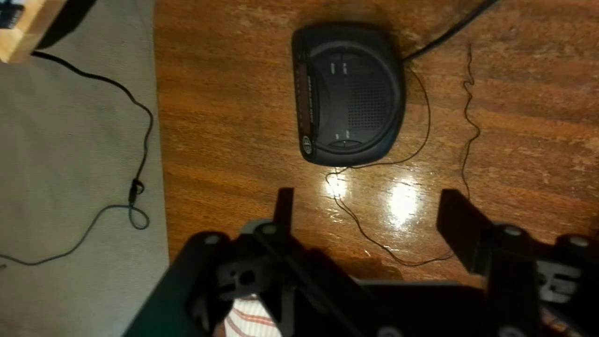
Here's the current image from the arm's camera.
How far into the scene is the CD player at pixel (351,94), counting from the camera?
Options: 30.9 centimetres | 8.0 centimetres | 15.7 centimetres | 60.7 centimetres
30.9 centimetres
How far into the scene is point (566,70), counting from the camera?
Options: 14.2 centimetres | 30.8 centimetres | 6.5 centimetres
30.8 centimetres
How far into the scene is point (236,105), counting from the camera?
Options: 18.9 centimetres | 38.6 centimetres
38.6 centimetres
How far into the scene is point (156,179), counting from the camera?
Options: 139.2 centimetres | 292.3 centimetres
139.2 centimetres
How far into the scene is point (393,74), counting from the camera?
Options: 84.9 centimetres | 29.9 centimetres | 50.4 centimetres
29.9 centimetres
